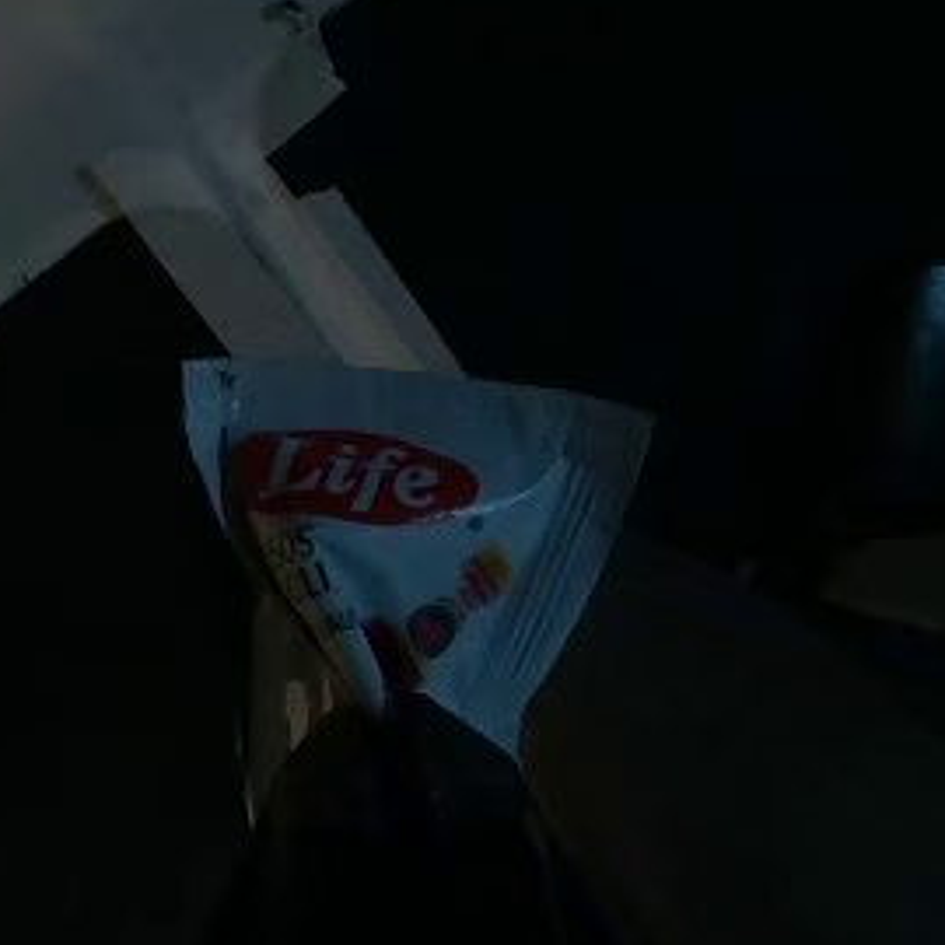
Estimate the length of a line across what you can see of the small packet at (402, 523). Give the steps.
Real span ~ 3.7 cm
Opposite edges: (194, 451), (590, 589)
Span in pixels = sqrt((590 - 194)**2 + (589 - 451)**2) = 419 px
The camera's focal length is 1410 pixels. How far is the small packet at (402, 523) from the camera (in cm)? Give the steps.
Distance = focal length * real span / span in pixels = 1410 * 3.7 / 419 = 12.5 cm
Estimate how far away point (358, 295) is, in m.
0.537
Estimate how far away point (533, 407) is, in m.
0.134
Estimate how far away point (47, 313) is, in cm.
53.6
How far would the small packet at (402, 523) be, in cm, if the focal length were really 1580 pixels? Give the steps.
Distance = focal length * real span / span in pixels = 1580 * 3.7 / 419 = 14.0 cm
